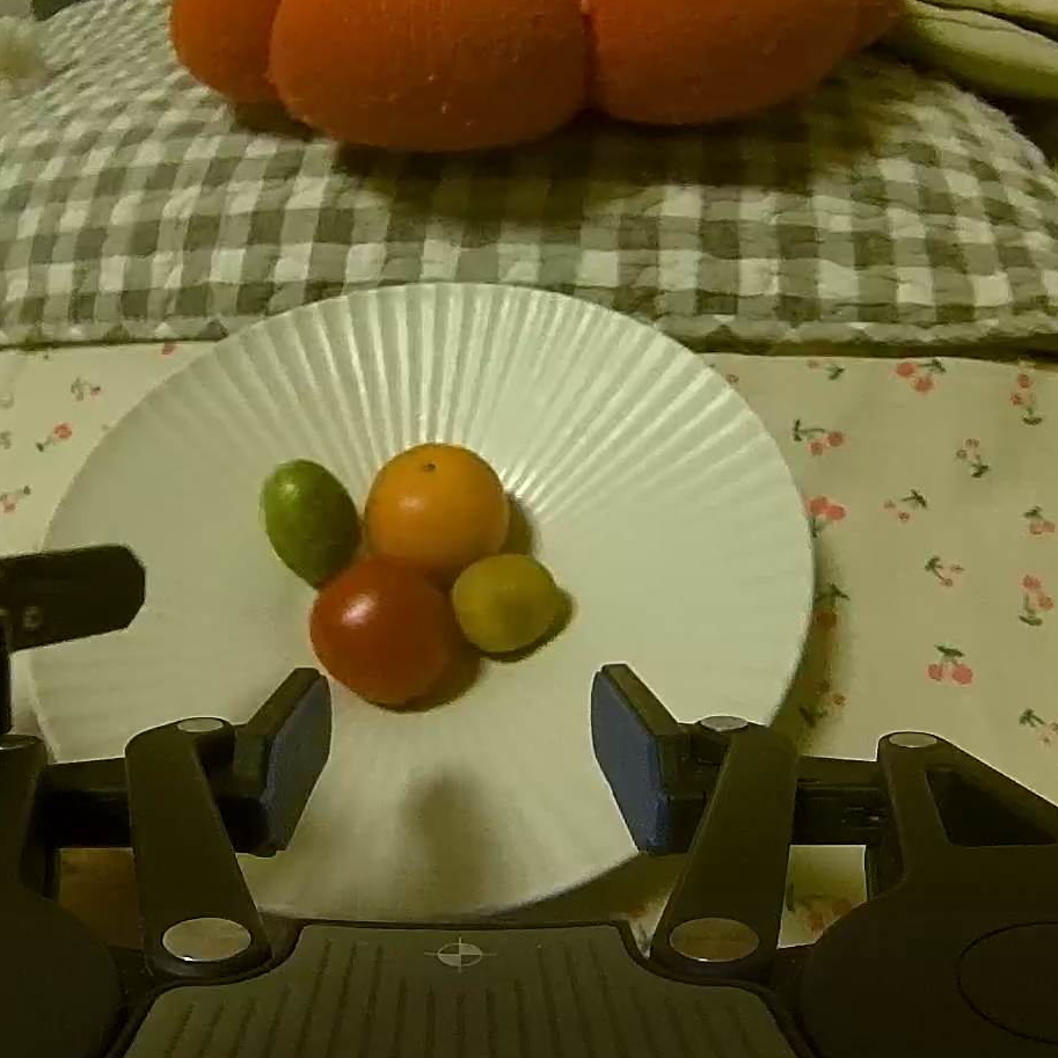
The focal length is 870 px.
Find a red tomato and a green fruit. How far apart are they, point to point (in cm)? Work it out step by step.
Red tomato: at (380, 627), depth ≈ 21.7 cm
Green fruit: at (309, 517), depth ≈ 24.4 cm
Offset across the image ≈ 3.5 cm
Depth offset = 24.4 - 21.7 = 2.7 cm
Straight-line distance = √(offset across the image² + depth offset²) = √(3.5² + 2.7²) = 4.4 cm
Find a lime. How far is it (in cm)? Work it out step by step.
Pixel: (509, 600)
Edge pixels: (460, 625), (552, 579)
Span in the image = √((552 - 460)² + (625 - 579)²) = 103 px
True span ≈ 2.7 cm
Depth = focal length · true span / span in the image = 870 · 2.7 / 103 = 22.8 cm
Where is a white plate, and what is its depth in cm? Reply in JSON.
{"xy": [657, 496], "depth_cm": 24.5}
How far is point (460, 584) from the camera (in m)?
0.228
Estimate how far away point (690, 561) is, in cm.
22.7
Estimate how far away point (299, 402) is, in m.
0.285
